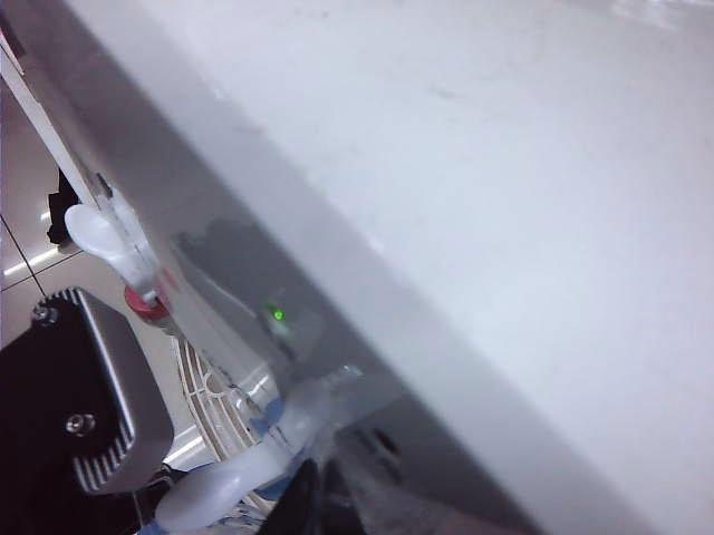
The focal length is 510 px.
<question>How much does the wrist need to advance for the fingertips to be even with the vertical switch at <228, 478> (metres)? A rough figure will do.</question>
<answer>0.06 m</answer>
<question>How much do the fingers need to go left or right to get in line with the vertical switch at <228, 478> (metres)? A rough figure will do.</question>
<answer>0.04 m left</answer>
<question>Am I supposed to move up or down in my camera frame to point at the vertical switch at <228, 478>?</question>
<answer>down</answer>
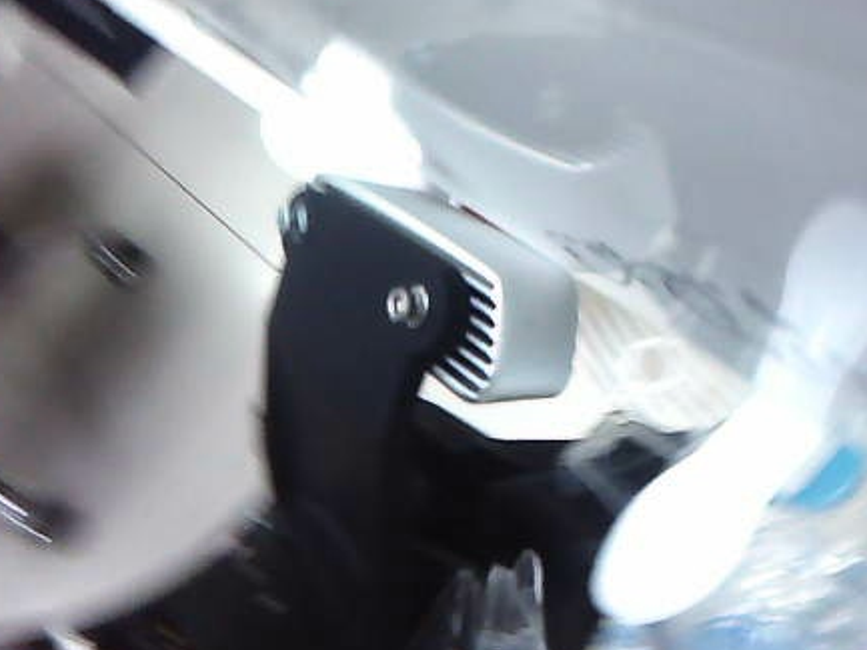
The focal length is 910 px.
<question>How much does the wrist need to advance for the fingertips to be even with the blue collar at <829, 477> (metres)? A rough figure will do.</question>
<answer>0.06 m</answer>
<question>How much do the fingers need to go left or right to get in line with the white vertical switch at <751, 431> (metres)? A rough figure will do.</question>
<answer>0.04 m right</answer>
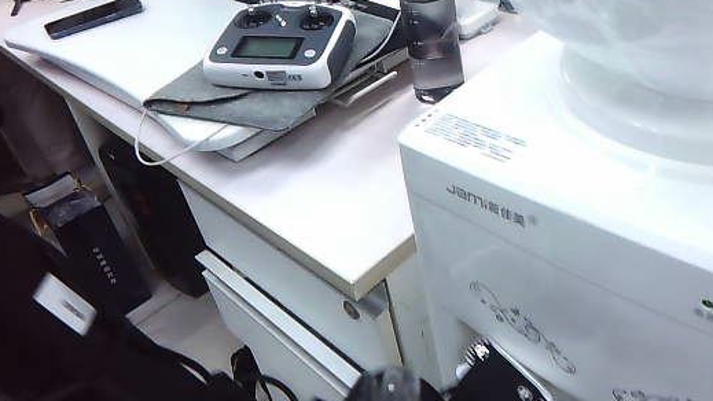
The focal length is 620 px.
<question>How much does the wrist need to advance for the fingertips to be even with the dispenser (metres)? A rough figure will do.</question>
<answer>0.18 m</answer>
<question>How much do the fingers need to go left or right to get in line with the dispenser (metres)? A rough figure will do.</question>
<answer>0.09 m right</answer>
